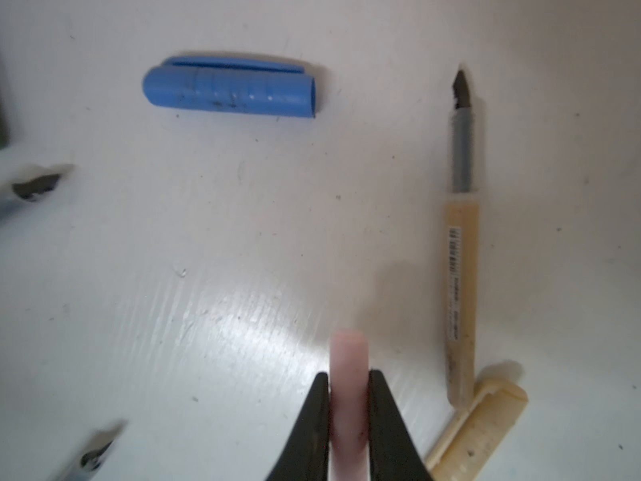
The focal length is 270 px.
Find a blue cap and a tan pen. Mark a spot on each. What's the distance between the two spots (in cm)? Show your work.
Blue cap: pixel (220, 84), depth ≈ 8.9 cm
Tan pen: pixel (463, 209), depth ≈ 9.7 cm
Difference across the image ≈ 9.2 cm
Depth difference = 9.7 - 8.9 = 0.8 cm
Total distance = sqrt(difference across the image^2 + depth difference^2) = sqrt(9.2^2 + 0.8^2) = 9.2 cm
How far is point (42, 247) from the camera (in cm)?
10.8
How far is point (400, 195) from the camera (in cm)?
10.5
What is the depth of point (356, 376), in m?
0.087
